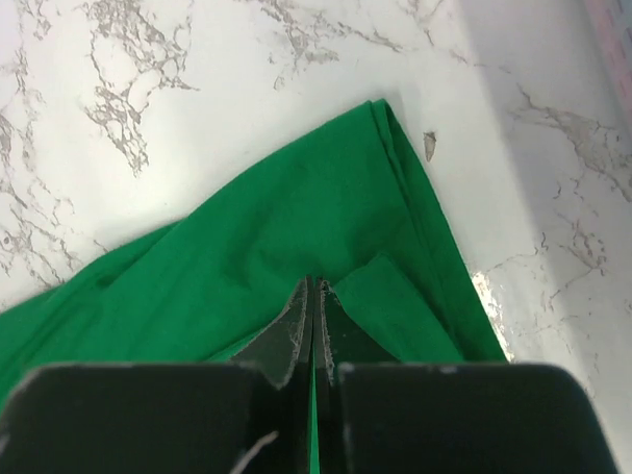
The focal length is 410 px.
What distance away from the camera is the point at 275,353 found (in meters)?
0.083

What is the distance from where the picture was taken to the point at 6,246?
242 mm

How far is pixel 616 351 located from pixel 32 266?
0.992 ft

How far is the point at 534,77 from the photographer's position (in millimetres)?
166

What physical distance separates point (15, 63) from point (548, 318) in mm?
307

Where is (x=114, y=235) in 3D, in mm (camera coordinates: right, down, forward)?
(-111, -1, 223)

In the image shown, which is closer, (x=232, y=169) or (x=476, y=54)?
(x=476, y=54)

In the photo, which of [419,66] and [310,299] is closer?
[310,299]

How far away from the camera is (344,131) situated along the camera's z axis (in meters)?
0.182

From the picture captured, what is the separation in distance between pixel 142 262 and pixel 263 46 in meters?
0.123

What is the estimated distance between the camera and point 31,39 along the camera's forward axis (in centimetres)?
22.5

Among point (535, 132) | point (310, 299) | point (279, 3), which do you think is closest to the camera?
point (310, 299)

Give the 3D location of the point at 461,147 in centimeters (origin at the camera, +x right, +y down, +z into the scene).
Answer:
(6.3, -3.9, 17.6)

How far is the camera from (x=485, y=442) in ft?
0.098

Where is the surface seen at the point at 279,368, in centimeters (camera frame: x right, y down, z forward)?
(-0.7, 2.4, 7.4)

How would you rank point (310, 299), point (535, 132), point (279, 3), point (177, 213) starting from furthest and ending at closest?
point (177, 213) → point (279, 3) → point (535, 132) → point (310, 299)

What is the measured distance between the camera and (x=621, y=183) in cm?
16.2

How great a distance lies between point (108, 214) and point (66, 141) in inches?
1.90

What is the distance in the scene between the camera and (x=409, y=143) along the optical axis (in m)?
0.178

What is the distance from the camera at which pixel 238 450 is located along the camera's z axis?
0.106ft

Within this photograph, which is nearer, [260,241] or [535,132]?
[535,132]

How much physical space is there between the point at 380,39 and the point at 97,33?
15.1cm
